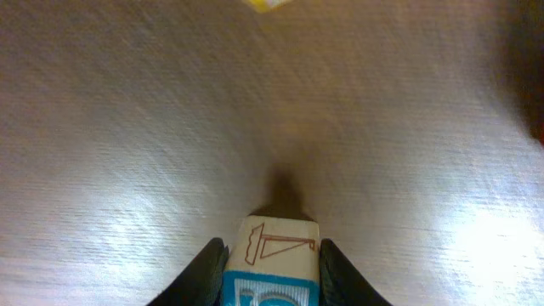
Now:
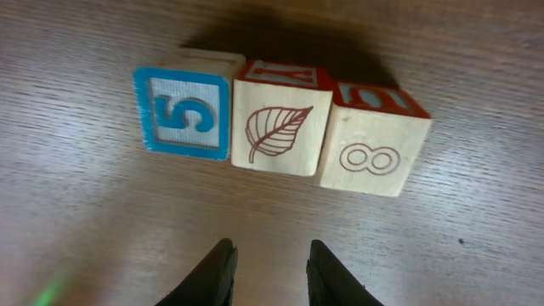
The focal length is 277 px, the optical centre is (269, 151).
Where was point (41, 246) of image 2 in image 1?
out of view
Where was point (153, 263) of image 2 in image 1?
out of view
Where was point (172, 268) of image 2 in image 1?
out of view
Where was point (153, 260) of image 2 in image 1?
out of view
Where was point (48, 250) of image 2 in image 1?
out of view
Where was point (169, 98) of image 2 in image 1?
moved
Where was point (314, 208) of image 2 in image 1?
out of view
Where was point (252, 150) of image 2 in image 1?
out of view
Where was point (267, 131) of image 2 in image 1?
out of view
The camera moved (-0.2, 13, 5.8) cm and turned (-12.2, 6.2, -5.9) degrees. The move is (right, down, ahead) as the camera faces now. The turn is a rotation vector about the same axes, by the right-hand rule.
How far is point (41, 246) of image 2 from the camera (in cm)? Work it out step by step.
In image 1: out of view, so can't triangulate
Estimated depth ≈ 18.5 cm
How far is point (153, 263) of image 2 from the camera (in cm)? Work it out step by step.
In image 1: out of view, so can't triangulate
Estimated depth ≈ 18.1 cm
